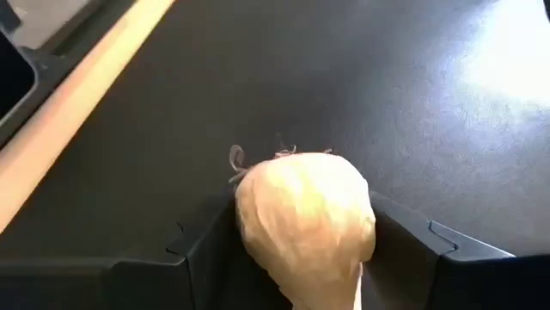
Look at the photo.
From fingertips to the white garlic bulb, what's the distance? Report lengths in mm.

Approximately 31 mm.

